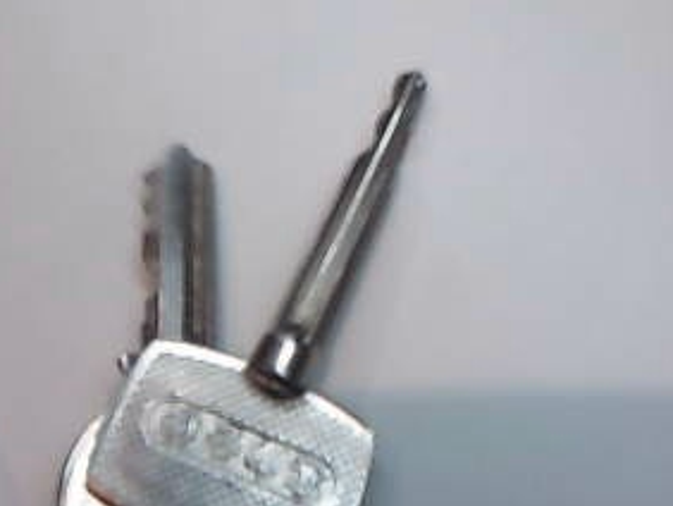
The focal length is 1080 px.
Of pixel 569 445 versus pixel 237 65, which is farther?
pixel 237 65

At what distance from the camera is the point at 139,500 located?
11.7cm

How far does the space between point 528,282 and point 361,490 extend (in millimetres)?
33

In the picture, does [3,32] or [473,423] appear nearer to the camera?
[473,423]

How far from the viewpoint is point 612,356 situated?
128 millimetres

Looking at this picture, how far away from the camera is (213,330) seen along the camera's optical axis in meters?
0.13

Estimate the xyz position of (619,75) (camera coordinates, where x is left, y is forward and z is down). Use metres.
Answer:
(-0.038, 0.142, -0.024)

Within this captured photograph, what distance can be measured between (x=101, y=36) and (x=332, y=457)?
6.8cm

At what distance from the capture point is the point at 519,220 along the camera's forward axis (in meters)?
0.14

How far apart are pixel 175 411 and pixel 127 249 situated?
1.02 inches

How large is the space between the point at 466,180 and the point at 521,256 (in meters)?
0.01

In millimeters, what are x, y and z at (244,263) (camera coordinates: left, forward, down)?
(11, 135, 1)

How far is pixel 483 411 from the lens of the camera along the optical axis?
0.13 meters

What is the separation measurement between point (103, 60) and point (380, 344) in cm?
5.5

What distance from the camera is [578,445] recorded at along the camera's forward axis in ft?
0.41

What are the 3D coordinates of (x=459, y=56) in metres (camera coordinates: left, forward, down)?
(-0.017, 0.145, -0.027)

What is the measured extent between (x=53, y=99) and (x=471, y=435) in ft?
0.23

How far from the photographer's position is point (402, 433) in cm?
12.6

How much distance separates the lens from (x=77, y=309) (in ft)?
0.44

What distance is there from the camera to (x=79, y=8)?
0.15m
